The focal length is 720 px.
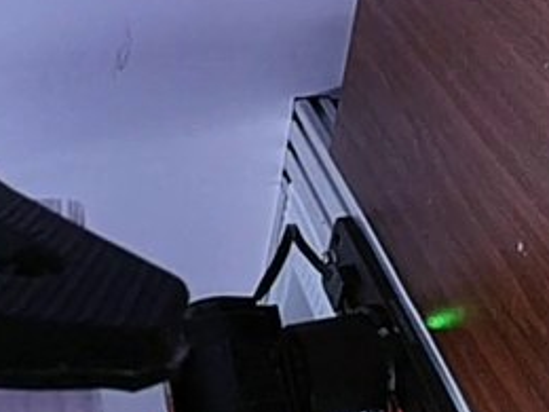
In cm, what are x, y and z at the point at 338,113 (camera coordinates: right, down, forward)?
(4.5, -6.4, 49.7)

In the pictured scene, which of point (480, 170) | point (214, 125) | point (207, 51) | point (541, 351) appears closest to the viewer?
point (541, 351)

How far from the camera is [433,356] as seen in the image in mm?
403

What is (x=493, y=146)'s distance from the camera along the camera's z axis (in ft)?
1.07

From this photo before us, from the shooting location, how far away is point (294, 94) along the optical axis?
1.843 feet

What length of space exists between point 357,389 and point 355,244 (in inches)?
4.00

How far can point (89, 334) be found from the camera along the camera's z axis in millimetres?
73

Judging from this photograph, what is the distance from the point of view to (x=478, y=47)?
12.79 inches

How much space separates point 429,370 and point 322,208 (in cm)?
17.9

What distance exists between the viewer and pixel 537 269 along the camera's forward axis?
0.993 feet

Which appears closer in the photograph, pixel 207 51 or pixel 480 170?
pixel 480 170

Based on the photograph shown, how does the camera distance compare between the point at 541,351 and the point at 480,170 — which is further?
the point at 480,170

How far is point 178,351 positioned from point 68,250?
0.02 metres

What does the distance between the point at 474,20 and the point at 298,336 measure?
8.09 inches

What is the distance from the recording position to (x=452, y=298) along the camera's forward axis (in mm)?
377

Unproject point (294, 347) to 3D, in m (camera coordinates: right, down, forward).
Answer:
(0.012, 0.082, 0.414)

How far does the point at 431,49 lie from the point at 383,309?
0.16 meters

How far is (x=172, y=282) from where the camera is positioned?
0.09 meters

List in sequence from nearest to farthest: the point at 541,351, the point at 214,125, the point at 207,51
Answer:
the point at 541,351 → the point at 207,51 → the point at 214,125

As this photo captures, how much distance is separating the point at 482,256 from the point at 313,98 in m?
0.26

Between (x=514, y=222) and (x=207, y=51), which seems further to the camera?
(x=207, y=51)

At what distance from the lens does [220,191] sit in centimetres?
60.9

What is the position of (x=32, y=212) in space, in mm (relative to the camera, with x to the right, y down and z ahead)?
(-32, 1, 93)
